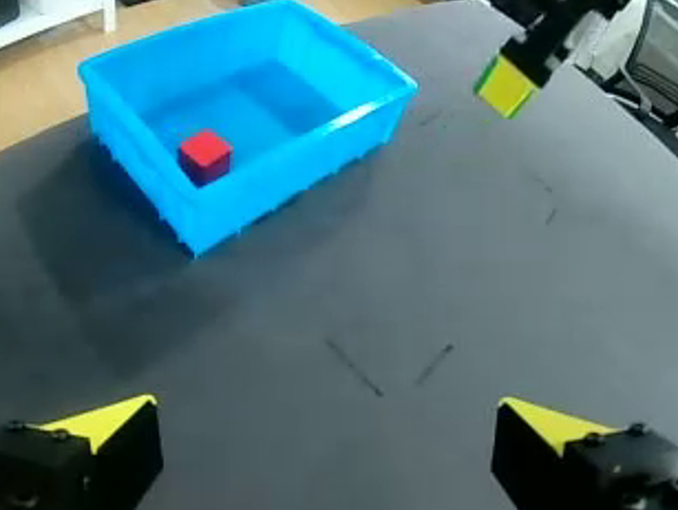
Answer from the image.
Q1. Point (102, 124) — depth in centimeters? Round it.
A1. 31

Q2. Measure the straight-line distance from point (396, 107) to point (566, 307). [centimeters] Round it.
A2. 23

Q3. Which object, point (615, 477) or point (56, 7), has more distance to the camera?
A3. point (56, 7)

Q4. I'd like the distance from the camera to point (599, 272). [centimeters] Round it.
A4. 41

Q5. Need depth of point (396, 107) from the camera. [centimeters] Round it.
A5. 37

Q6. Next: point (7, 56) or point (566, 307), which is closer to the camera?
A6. point (566, 307)

